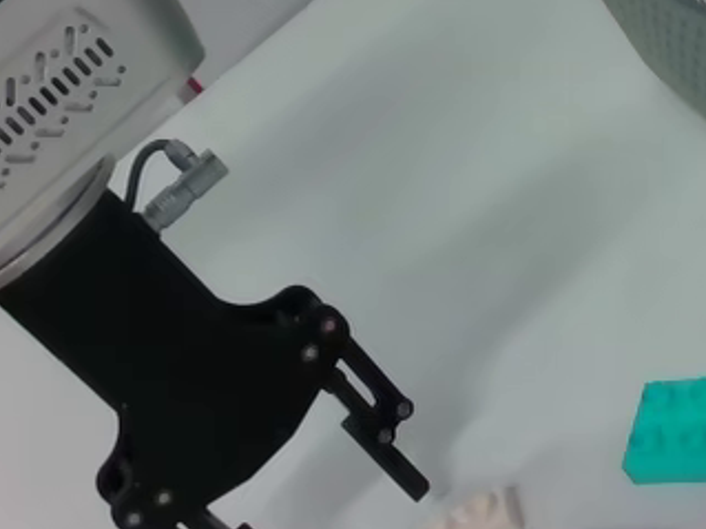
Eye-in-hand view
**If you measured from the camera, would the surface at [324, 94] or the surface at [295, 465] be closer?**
The surface at [295, 465], I think.

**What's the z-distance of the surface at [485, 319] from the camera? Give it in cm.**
Estimated at 49.6 cm.

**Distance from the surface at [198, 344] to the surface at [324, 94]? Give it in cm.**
Roughly 36.2 cm.

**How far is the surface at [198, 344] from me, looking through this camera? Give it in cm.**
Looks like 36.4 cm.

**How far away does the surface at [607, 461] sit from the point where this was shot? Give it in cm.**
41.3 cm, roughly.

